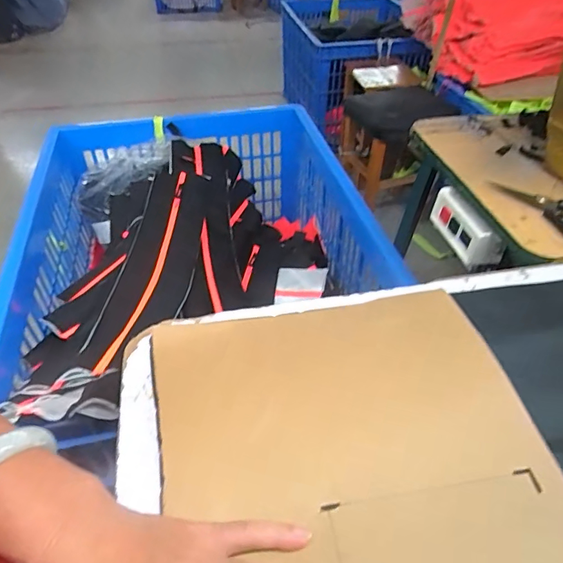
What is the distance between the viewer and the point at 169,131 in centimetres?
106.1

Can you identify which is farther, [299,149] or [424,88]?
[424,88]

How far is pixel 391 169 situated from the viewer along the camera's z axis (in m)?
1.553

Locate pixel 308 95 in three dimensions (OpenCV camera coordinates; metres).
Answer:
(0.117, -0.819, 1.957)

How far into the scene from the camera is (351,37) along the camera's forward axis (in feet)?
6.025

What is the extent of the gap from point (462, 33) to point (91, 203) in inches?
52.64

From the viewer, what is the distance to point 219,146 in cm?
105.6

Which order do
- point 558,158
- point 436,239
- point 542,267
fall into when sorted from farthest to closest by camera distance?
point 436,239 → point 558,158 → point 542,267

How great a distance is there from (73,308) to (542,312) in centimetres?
66.6

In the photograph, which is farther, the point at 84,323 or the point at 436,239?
the point at 436,239

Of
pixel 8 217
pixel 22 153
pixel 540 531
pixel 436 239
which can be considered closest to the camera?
pixel 540 531

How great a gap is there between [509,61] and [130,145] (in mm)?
1254

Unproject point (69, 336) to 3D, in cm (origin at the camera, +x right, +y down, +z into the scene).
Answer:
(-32.9, 8.5, 69.7)

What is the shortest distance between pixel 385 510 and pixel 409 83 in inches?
63.12

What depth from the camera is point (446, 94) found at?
4.825 feet

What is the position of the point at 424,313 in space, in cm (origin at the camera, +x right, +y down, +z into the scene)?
(12.4, 2.8, 39.0)

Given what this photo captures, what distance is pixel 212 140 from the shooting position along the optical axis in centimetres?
108.4

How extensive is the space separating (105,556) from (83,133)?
40.77 inches

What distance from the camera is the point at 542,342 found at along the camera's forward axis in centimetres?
40.3

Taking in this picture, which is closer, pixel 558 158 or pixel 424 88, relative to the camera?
pixel 558 158

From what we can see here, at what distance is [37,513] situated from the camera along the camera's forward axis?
0.242 m

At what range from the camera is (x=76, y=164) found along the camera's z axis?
3.499ft

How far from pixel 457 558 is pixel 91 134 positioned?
1094mm
